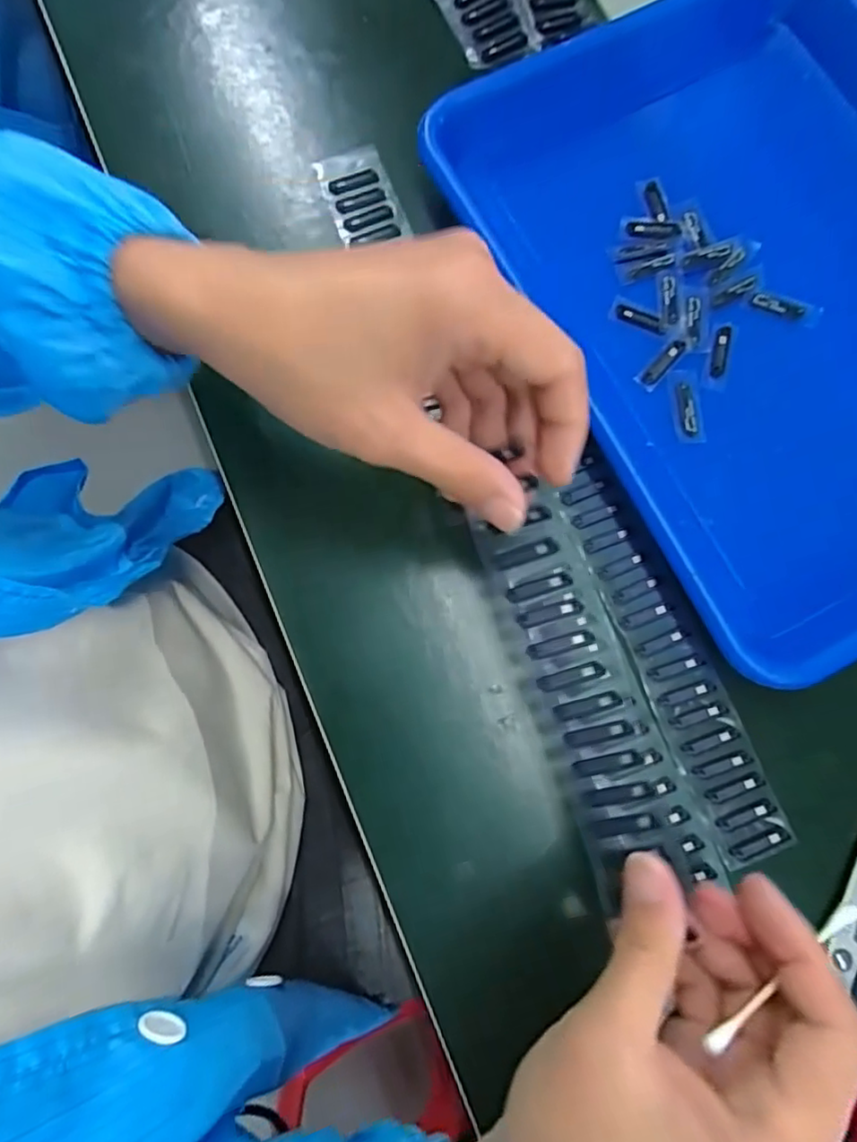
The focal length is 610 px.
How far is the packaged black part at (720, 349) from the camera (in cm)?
31.0
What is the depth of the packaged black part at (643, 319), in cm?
31.3
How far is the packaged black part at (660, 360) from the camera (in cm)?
30.7
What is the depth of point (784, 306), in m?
0.310
